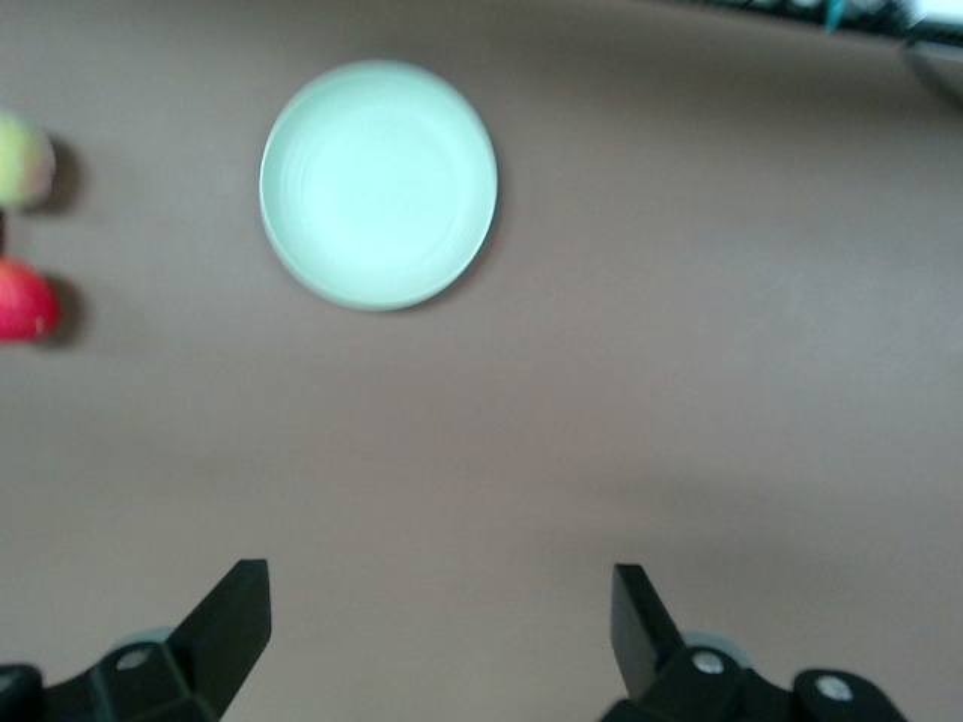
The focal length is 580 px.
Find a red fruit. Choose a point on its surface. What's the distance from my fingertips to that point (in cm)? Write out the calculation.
Where the fingertips would meet: pixel (447, 575), depth ≈ 16.4 cm
Red fruit: pixel (23, 303), depth ≈ 53.7 cm
Forward = object depth - fingertip depth = 53.7 - 16.4 = 37.3 cm
Right of the fingertips ≈ -42.0 cm
Down from the fingertips ≈ -11.6 cm
Total distance = √(forward² + right² + down²) = √(37.3² + (-42.0)² + (-11.6)²) = 57.4 cm
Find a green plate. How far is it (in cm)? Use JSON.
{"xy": [378, 185], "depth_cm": 57.5}
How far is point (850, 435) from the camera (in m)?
0.590
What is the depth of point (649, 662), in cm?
11.6
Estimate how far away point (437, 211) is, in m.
0.575
